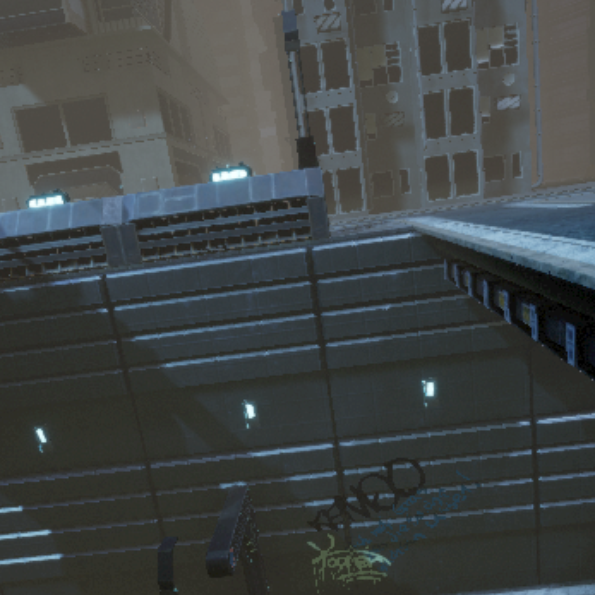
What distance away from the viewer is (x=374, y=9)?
2915cm

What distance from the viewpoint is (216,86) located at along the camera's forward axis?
55.2 metres

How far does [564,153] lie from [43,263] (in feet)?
188

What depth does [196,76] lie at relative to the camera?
4494 cm

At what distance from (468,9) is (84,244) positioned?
21741 millimetres

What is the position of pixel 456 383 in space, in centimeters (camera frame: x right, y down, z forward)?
(480, 262, 1610)

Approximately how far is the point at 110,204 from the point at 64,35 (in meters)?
21.5

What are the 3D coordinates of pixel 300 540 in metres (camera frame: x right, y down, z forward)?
(0.13, 7.89, 17.05)

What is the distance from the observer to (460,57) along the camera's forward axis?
2781cm

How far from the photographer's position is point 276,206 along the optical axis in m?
16.0

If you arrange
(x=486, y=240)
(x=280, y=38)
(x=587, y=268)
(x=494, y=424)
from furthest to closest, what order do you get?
(x=280, y=38), (x=494, y=424), (x=486, y=240), (x=587, y=268)

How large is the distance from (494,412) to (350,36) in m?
21.5

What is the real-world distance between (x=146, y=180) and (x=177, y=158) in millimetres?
2827

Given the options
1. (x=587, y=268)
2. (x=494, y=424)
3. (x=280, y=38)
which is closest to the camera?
(x=587, y=268)

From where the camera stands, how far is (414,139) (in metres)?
29.9

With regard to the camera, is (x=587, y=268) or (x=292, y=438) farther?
(x=292, y=438)

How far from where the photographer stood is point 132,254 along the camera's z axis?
16313 millimetres

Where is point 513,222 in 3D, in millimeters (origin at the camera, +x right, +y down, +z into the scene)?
(4809, -1620, 12188)

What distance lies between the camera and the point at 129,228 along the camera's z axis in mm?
16200

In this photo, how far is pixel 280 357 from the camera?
16.1 m

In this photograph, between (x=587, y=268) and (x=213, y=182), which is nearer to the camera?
(x=587, y=268)

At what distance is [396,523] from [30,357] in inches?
486

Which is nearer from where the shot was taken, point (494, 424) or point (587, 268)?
point (587, 268)
